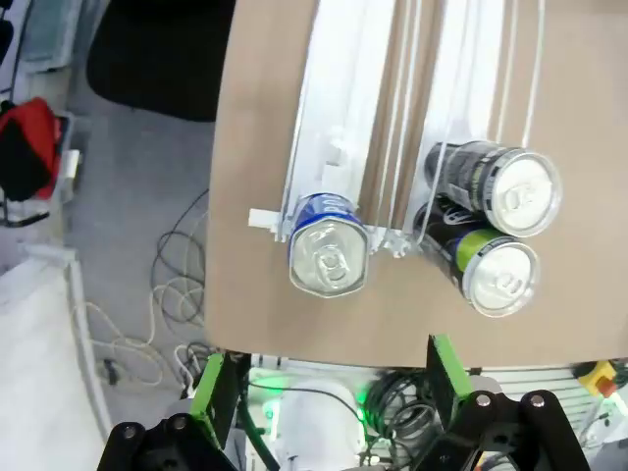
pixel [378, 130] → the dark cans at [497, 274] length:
180 millimetres
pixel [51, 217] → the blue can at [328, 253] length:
1598 millimetres
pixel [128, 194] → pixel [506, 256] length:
1379 millimetres
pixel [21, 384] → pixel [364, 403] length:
1331 millimetres
